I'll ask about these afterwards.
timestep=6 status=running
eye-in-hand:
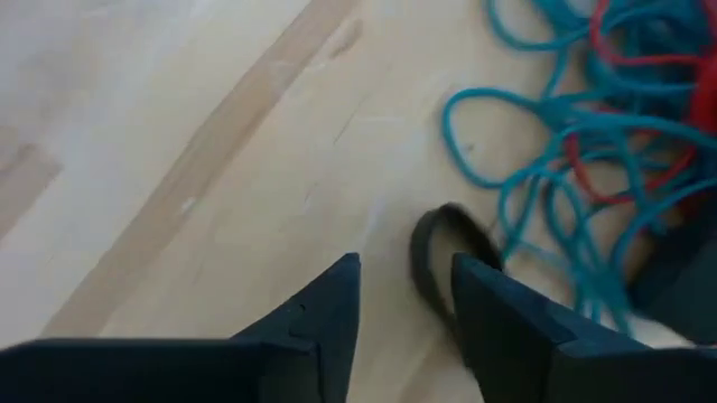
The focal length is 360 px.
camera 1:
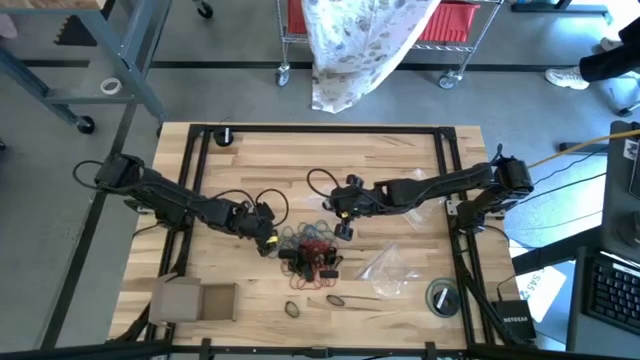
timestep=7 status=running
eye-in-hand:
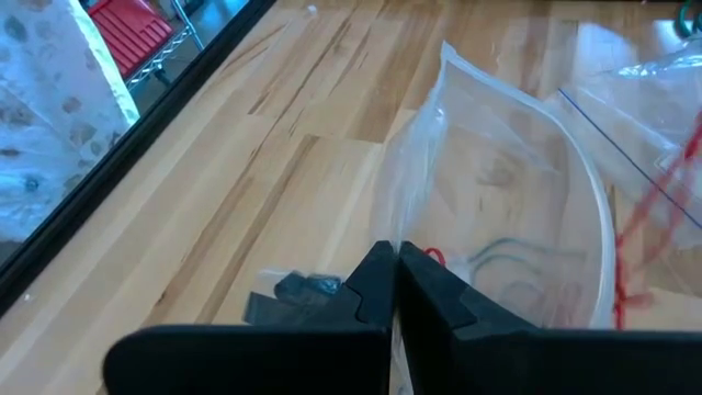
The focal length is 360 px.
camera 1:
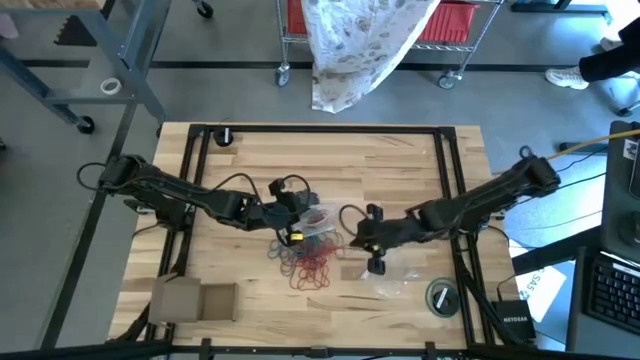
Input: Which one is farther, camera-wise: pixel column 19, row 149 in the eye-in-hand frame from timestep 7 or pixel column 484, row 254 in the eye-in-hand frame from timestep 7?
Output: pixel column 19, row 149 in the eye-in-hand frame from timestep 7
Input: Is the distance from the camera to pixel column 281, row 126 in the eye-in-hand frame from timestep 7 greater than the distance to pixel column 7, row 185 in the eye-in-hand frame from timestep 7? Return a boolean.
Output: false
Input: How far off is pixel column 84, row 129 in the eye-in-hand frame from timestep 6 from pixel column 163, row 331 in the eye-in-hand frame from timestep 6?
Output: 73 millimetres
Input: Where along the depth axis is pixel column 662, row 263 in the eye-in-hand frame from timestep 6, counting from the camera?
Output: 113 millimetres
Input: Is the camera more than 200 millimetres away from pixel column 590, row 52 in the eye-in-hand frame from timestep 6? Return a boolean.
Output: false
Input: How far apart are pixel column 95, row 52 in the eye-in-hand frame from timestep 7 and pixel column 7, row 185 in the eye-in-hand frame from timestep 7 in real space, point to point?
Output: 448 millimetres
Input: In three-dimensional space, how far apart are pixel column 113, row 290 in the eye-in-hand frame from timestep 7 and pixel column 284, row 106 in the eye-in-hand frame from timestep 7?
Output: 253 millimetres
